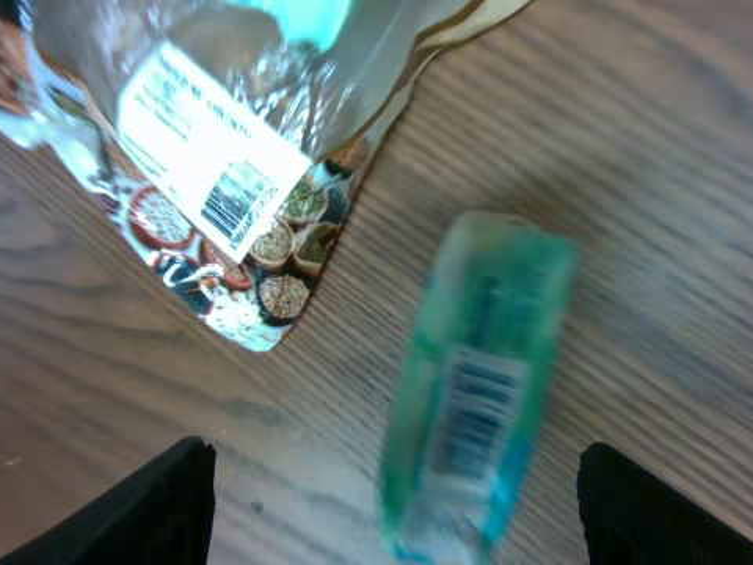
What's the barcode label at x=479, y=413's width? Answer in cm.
1.5 centimeters
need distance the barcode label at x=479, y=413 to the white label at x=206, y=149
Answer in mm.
97 millimeters
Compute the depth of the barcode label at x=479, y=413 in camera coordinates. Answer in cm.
10.6 centimeters
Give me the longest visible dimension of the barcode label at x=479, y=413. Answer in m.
0.028 meters
